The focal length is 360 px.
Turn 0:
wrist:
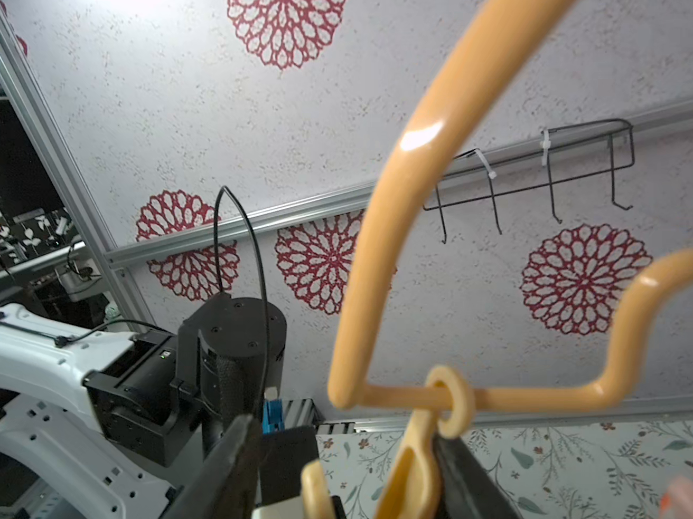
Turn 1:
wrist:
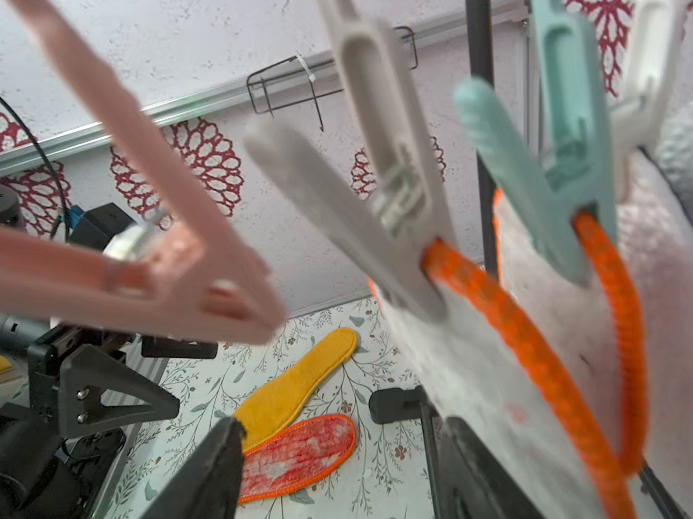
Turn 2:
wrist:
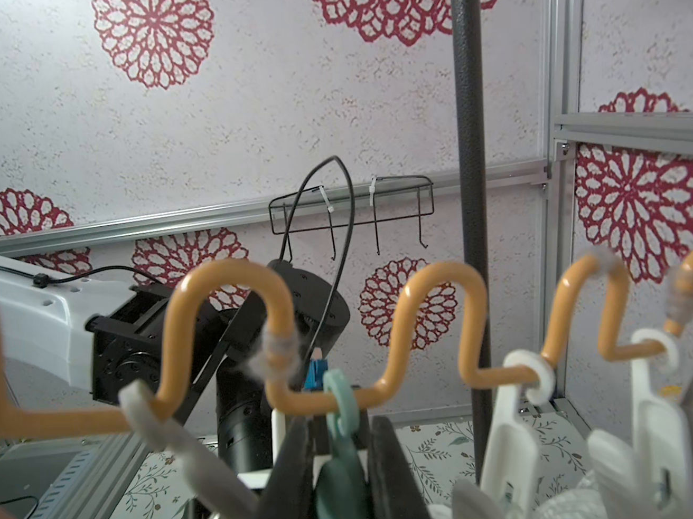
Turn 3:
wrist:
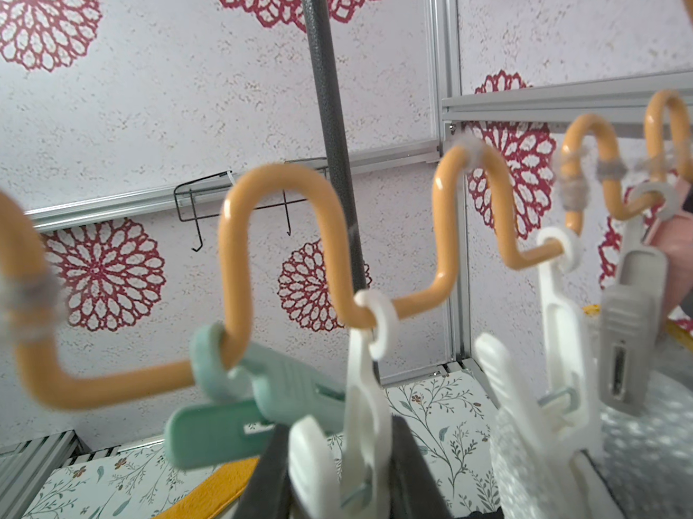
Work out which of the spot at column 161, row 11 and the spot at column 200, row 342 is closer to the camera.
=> spot at column 200, row 342
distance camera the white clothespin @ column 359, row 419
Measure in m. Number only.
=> 0.081
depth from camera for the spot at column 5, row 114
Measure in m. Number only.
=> 0.480
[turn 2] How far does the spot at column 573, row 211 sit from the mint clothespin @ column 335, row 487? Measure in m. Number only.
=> 0.586
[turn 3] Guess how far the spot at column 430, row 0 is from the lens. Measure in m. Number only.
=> 0.511
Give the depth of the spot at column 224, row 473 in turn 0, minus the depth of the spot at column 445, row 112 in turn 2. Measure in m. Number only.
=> -0.448
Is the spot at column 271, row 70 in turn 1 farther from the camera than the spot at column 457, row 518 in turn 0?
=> Yes
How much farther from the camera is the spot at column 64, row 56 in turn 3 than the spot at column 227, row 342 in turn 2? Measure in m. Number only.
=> 0.224
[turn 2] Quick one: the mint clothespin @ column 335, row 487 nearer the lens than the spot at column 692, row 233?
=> Yes
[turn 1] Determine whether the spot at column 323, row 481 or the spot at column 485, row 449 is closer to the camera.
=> spot at column 485, row 449
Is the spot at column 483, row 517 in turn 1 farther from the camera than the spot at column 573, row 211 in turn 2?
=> No
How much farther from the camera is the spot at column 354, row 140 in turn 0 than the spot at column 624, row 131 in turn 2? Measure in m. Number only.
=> 0.135
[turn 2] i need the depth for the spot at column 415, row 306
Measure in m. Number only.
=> 0.103
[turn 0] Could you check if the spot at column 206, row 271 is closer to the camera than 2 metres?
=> Yes
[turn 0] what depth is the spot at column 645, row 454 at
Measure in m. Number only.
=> 0.470
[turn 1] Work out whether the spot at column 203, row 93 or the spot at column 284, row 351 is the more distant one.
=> spot at column 284, row 351
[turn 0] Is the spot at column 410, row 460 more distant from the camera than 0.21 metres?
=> No
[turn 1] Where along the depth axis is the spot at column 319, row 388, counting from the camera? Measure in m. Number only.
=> 0.518
